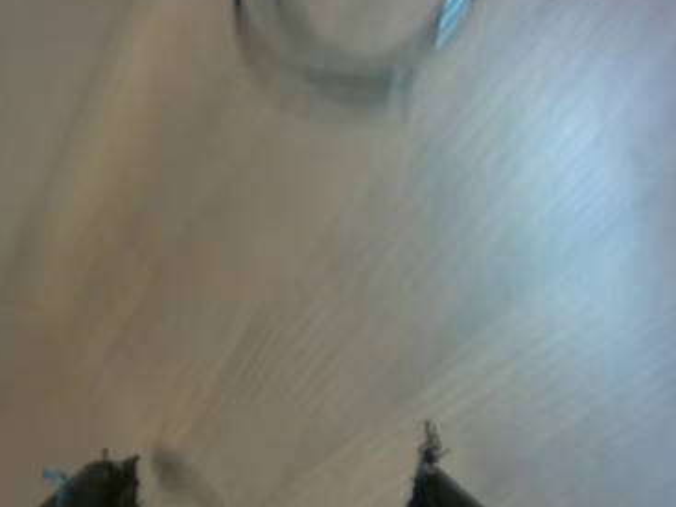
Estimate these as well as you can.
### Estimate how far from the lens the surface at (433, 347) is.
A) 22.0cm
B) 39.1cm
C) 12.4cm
B

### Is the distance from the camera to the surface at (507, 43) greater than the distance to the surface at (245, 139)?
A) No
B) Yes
A

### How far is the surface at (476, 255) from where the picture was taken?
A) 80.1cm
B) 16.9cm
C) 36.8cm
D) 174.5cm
C

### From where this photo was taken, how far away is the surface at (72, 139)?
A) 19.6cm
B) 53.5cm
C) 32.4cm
B

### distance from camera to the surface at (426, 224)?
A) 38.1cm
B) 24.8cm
A

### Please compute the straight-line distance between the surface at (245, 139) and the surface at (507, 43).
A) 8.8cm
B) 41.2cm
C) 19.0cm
C

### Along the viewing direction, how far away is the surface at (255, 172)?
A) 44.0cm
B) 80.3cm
A

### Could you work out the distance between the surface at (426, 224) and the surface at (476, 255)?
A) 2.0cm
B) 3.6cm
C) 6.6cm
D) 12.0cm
B

